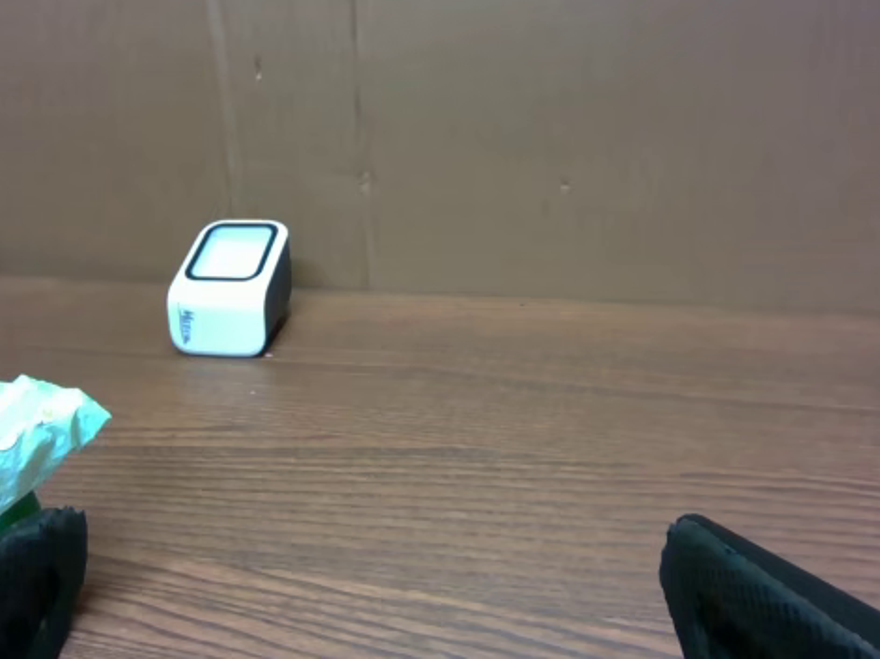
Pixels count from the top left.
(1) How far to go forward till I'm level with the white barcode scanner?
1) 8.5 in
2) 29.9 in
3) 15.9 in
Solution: 3)
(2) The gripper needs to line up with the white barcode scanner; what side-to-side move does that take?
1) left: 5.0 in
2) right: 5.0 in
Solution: 1)
